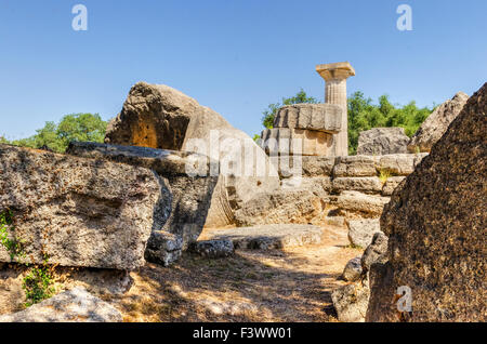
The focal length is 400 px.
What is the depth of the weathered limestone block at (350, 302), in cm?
292.6
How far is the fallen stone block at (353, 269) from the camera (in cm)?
381.8
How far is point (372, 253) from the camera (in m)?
3.418
